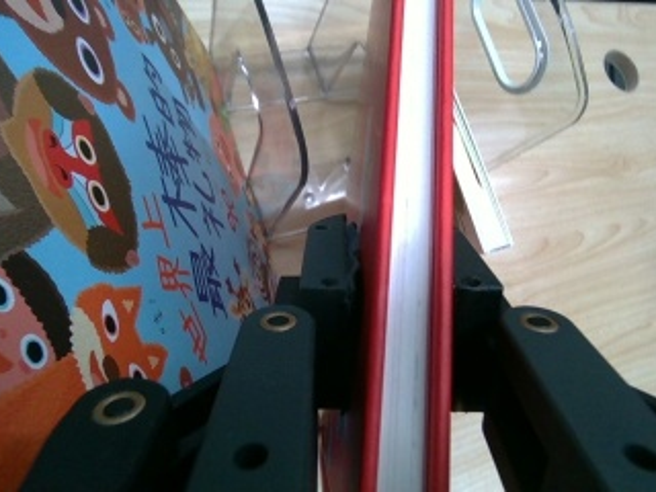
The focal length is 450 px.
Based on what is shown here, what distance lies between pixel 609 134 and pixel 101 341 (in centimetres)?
50.9

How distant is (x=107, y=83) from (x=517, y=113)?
24.4cm

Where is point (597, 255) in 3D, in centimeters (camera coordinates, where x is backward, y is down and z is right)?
(-40.5, 0.8, 24.9)

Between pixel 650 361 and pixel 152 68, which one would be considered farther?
pixel 650 361

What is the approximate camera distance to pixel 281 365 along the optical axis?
64 mm

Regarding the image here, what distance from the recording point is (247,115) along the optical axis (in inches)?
13.11

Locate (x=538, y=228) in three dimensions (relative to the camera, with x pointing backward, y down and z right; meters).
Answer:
(-0.391, -0.016, 0.187)

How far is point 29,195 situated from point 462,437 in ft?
1.074

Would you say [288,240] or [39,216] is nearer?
[39,216]

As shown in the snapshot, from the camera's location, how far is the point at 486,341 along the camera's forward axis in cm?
7.9

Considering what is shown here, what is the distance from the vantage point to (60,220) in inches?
3.29

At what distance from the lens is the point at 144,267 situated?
4.40 inches

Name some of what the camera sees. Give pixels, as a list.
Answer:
- clear rack (517, 93)

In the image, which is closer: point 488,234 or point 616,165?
point 488,234

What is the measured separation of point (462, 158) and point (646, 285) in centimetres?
30.8

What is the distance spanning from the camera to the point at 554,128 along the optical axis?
10.20 inches

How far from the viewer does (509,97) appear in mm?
285

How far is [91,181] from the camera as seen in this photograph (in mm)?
99
